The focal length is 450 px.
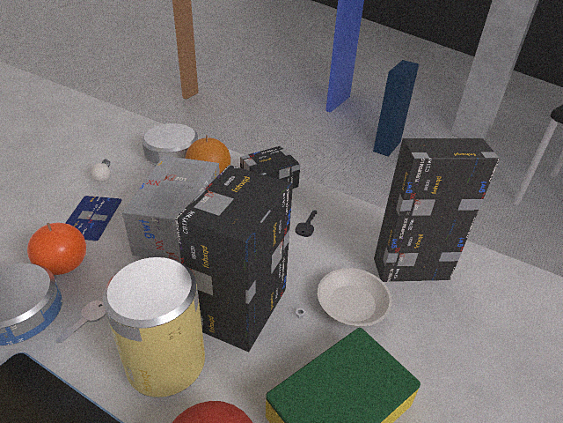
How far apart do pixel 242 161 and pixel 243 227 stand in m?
0.293

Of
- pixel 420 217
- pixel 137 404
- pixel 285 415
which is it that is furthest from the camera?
pixel 420 217

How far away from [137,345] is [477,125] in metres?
2.491

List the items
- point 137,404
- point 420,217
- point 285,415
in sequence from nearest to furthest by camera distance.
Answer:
point 285,415 → point 137,404 → point 420,217

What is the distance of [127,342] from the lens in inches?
13.91

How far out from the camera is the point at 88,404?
1.278ft

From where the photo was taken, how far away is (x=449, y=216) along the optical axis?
0.466 meters

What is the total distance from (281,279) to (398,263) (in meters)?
0.134

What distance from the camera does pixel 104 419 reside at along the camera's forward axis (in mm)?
381

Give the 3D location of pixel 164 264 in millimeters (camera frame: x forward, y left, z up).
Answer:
(383, 99, -45)

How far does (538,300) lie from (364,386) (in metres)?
0.262

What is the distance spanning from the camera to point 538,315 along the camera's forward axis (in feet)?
1.627

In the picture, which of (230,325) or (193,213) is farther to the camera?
(230,325)

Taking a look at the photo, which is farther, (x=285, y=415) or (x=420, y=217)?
(x=420, y=217)

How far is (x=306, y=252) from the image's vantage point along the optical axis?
0.558m

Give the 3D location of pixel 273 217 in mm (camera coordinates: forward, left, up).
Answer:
(391, 7, -5)

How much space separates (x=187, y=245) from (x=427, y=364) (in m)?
0.261

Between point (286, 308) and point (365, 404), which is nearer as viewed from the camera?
point (365, 404)

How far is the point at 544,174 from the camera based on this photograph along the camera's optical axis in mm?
2300

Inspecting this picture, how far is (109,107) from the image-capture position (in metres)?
0.834

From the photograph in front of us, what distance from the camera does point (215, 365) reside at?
0.433m

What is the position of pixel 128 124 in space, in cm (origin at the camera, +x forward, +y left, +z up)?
(78.8, 26.7, 15.2)

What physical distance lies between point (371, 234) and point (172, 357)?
1.030ft
